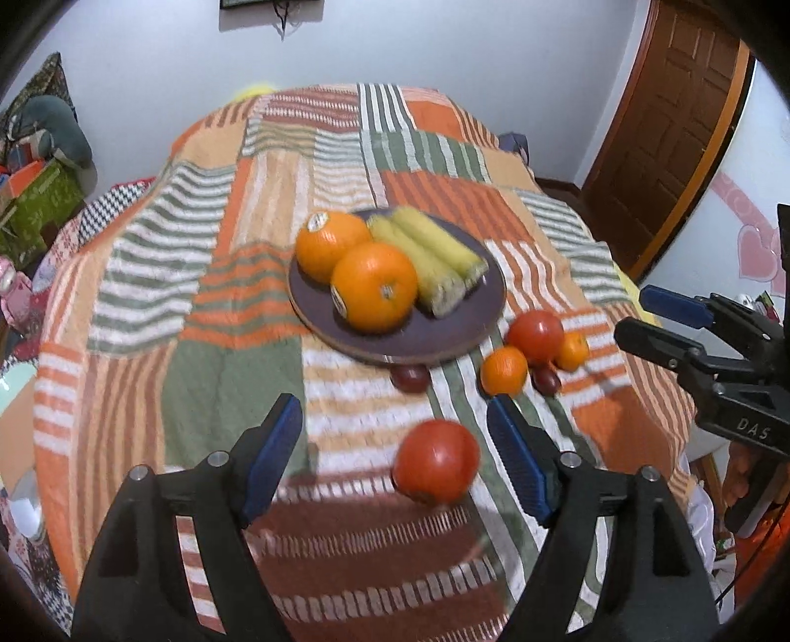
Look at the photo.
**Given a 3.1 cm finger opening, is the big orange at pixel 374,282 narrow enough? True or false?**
False.

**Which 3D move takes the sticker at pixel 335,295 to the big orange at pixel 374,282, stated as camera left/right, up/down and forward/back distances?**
Right: 2.6 cm, up: 0.8 cm, back: 0.4 cm.

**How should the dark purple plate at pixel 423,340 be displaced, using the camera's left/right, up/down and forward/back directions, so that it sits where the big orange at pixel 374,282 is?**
Left: 3.5 cm, up: 4.0 cm, back: 3.2 cm.

